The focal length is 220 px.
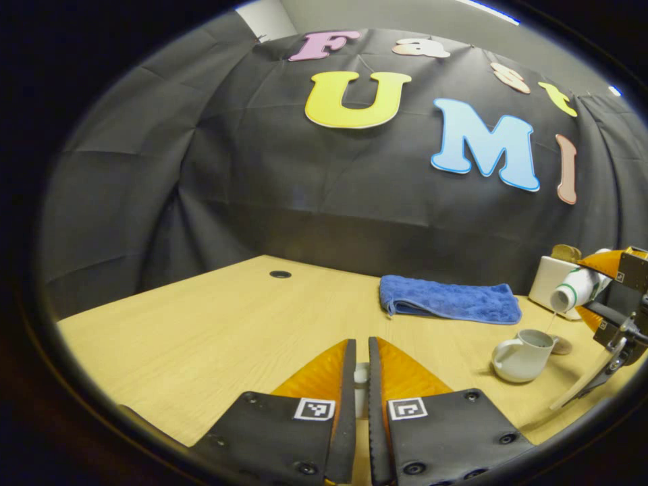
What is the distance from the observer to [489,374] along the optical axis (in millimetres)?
158

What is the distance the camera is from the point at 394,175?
52.8cm

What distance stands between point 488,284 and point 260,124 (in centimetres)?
89.6

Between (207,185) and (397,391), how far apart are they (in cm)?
72.8

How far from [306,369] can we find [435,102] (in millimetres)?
783

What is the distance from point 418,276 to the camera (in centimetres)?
55.6

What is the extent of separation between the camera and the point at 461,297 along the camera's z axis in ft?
1.241

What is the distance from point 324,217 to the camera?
58.5cm

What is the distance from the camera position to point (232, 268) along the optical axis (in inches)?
20.04

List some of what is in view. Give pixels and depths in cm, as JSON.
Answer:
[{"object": "folded blue towel", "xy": [449, 300], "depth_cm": 36.8}, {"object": "table", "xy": [209, 324], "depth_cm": 25.2}]

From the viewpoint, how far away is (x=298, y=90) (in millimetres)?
527

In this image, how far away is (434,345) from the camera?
0.828ft

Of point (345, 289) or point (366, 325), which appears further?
point (345, 289)

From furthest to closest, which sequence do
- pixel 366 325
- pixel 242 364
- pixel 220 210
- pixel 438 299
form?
1. pixel 220 210
2. pixel 438 299
3. pixel 366 325
4. pixel 242 364

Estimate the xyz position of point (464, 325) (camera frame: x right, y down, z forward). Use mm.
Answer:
(256, 178, 310)

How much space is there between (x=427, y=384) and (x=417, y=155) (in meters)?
0.599

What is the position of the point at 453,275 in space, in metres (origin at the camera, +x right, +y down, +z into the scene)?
(0.370, 0.108, 0.525)

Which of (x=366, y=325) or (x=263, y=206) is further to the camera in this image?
(x=263, y=206)
